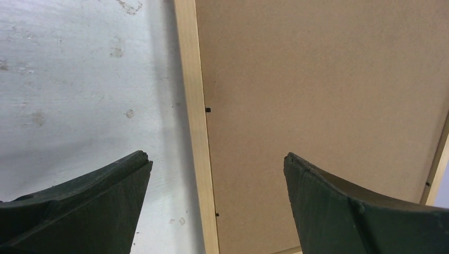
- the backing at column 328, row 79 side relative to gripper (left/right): right
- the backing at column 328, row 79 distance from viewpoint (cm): 23.9
